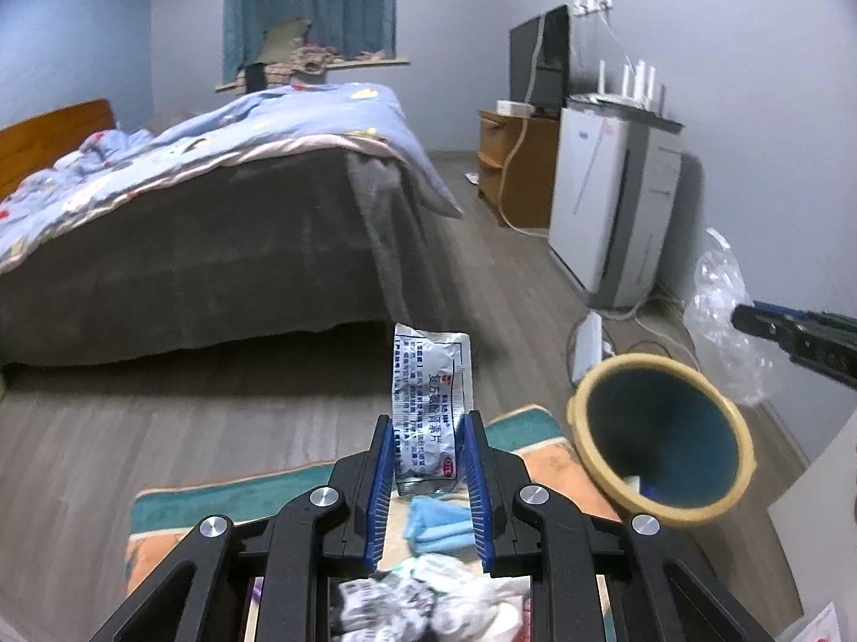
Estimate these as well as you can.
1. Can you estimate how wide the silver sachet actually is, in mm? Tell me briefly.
27mm
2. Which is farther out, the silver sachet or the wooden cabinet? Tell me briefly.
The wooden cabinet is the more distant one.
